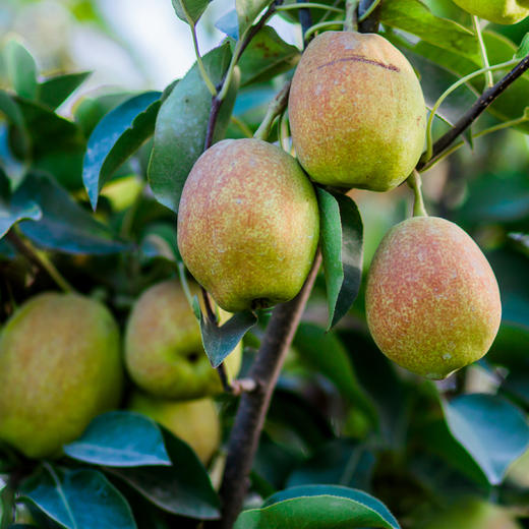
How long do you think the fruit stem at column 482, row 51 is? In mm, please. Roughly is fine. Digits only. 37
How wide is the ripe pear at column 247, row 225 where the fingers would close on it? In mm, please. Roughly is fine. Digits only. 63
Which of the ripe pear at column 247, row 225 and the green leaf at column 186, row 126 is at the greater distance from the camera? green leaf
